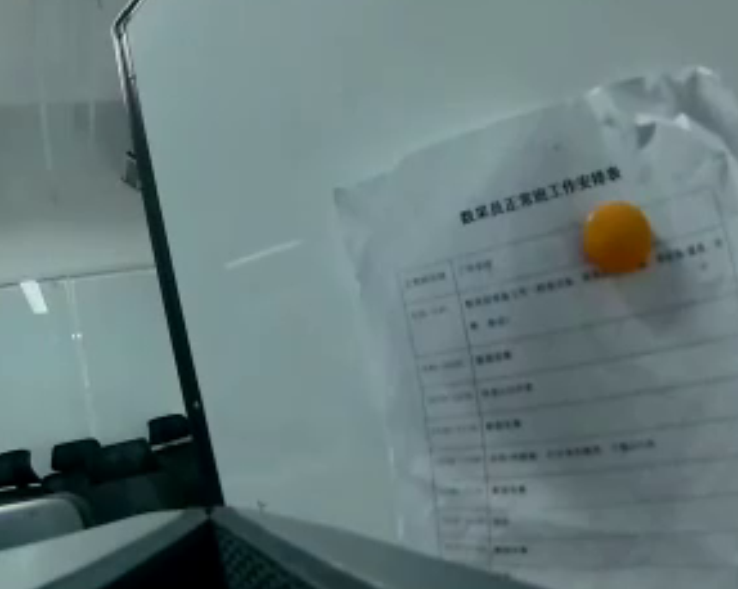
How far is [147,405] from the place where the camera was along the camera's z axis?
7.166 feet

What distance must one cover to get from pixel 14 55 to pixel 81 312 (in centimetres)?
177.8

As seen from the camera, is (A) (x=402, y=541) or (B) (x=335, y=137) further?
(B) (x=335, y=137)

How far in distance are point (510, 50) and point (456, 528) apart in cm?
24.5

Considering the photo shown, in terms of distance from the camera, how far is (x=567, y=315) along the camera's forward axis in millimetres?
186

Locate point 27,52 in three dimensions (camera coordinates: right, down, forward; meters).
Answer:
(-1.896, -1.593, 1.541)

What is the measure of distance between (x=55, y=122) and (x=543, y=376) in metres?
3.426

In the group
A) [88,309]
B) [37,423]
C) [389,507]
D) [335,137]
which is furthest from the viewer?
[88,309]

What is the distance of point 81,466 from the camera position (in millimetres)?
1530

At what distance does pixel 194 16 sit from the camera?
29.1 centimetres

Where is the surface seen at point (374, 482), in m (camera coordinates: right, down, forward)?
(0.008, 0.107, 0.218)

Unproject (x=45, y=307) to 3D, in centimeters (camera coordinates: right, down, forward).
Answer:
(-205.8, 5.5, 191.3)

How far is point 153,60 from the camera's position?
31.6cm

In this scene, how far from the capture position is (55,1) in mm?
1394

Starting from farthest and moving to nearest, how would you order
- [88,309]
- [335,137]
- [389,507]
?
[88,309], [335,137], [389,507]

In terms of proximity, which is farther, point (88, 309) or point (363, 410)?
point (88, 309)

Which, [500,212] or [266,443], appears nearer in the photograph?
[500,212]

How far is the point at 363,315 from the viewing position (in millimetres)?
226

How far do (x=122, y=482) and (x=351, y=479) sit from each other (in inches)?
73.33

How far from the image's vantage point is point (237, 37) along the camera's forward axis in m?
0.268

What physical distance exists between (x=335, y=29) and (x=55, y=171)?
305.0cm

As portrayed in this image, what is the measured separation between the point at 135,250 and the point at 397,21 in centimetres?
278.9

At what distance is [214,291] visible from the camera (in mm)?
273
